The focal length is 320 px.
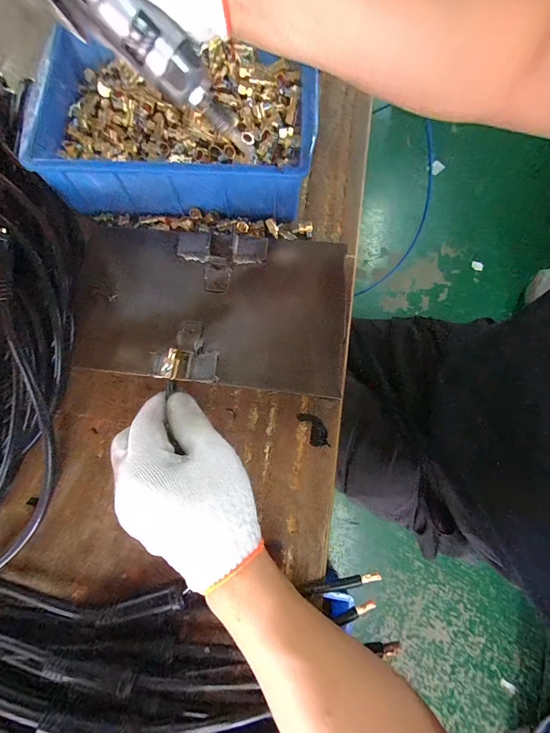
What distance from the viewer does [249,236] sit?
374 millimetres

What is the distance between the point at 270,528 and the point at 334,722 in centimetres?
13.5

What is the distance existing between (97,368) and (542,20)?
467 millimetres

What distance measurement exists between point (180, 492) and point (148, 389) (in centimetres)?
16.8

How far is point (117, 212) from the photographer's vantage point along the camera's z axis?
0.381 m

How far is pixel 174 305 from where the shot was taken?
1.155 feet

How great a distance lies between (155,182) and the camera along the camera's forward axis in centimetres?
33.1

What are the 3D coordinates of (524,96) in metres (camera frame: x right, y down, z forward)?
(0.202, -0.218, 0.257)

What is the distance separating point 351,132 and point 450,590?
1225 mm

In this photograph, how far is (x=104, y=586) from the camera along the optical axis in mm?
292

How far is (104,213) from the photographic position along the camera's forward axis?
1.246ft

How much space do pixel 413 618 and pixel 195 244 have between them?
119.1cm

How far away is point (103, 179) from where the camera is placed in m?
0.334

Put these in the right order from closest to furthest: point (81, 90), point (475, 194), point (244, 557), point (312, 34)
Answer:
point (244, 557)
point (312, 34)
point (81, 90)
point (475, 194)

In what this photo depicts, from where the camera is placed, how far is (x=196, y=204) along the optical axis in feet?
1.190

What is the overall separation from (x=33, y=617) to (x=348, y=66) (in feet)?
1.710

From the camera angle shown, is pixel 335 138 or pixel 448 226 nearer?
pixel 335 138

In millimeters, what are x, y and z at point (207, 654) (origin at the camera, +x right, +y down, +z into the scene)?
(-56, 240, 265)

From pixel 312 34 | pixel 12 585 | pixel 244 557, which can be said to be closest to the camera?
pixel 244 557

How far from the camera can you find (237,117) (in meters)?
0.351

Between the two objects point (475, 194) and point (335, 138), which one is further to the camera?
point (475, 194)

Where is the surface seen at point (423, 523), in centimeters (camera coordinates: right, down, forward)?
(19.8, 20.9, 42.4)
